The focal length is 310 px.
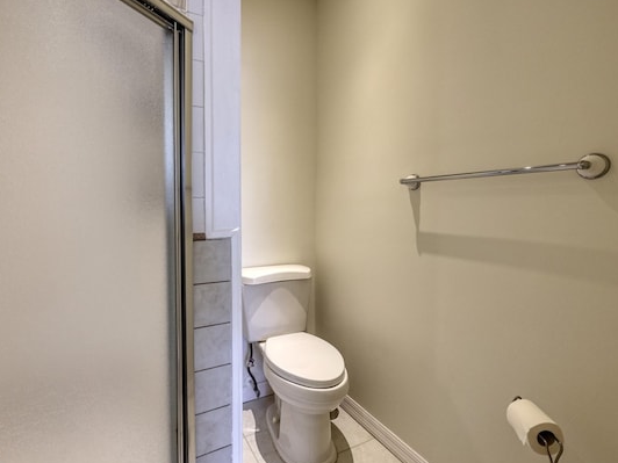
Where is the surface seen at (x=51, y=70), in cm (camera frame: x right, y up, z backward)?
(-49, 31, -55)

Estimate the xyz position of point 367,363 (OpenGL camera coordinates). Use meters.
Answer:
(0.30, -0.69, -1.64)

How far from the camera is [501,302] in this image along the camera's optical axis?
1080 millimetres

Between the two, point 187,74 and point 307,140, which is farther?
point 307,140

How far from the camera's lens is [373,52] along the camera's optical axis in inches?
59.8

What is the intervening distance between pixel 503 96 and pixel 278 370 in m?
1.33

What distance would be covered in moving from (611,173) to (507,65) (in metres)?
0.46

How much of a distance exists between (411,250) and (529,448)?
734mm

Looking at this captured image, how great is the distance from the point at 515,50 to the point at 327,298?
1.46m

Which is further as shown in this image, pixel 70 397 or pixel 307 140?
pixel 307 140

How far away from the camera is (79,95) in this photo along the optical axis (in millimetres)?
590

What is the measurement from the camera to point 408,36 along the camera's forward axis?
1.35 meters

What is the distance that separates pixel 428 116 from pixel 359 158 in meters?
0.42

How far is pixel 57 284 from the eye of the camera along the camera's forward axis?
22.9 inches

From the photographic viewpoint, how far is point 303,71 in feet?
6.18

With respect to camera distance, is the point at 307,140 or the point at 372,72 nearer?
the point at 372,72

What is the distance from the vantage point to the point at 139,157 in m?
0.71

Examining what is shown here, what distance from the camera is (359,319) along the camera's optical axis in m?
1.67

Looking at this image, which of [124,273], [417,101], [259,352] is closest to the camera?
[124,273]

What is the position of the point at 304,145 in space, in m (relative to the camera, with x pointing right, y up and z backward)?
(-0.03, 0.54, -1.92)

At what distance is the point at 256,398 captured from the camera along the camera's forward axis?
6.12ft

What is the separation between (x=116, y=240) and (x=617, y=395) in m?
1.31

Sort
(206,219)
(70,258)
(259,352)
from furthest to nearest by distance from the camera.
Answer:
(259,352) → (206,219) → (70,258)
